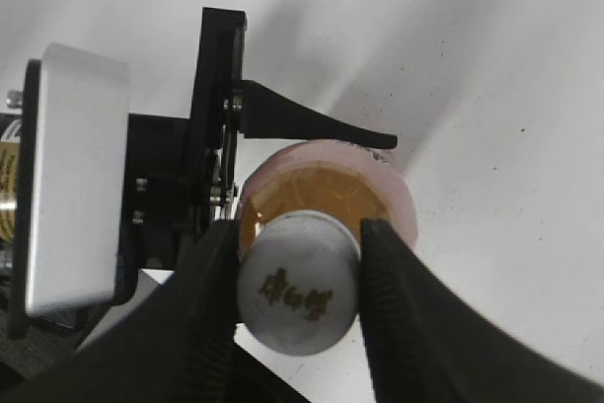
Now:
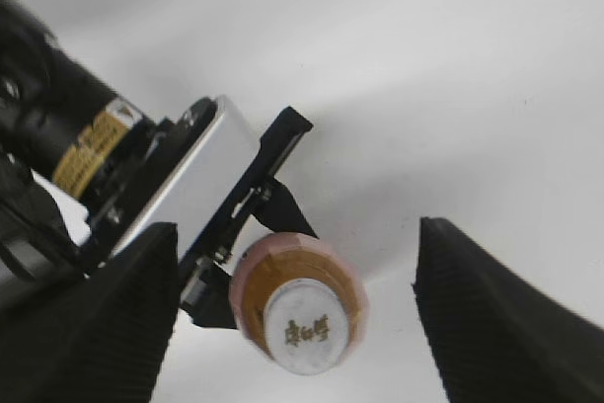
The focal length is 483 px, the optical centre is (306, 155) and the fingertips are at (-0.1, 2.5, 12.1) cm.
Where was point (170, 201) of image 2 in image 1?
[50, 194]
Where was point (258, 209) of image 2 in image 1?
[235, 124]
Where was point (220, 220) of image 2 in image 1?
[196, 167]
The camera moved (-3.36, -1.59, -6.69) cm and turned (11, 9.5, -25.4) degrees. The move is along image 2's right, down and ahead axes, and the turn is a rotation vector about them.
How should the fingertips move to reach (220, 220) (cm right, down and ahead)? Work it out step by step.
In image 1: (196, 167)
Lens distortion: small
With the camera's turn undone = (196, 167) rotated by (-11, -9.5, 25.4) degrees = (93, 191)
Parallax in x = 93 - 220 = -127 px
Pixels from centre = 93 - 306 = -213 px
Depth = (focal length * move right - pixels from centre * move ahead) / parallax = (483 * (-3.36) - (-213) * (-6.69)) / (-127) = (-1622.88 - 1424.97) / (-127) = -3047.85 / (-127) = 24.0 cm
Right of the camera = (x - centre x) * depth / focal length = (220 - 306) * 24.0 / 483 = -4.3 cm
Down from the camera = (y - centre y) * depth / focal length = (220 - 155) * 24.0 / 483 = 3.2 cm
Offset = (right, down, depth) - fingertips = (-4.3, 3.2, 24.0) - (-0.1, 2.5, 12.1) = (-4.2, 0.7, 11.9) cm
Would closing now pinch that exact spot? no
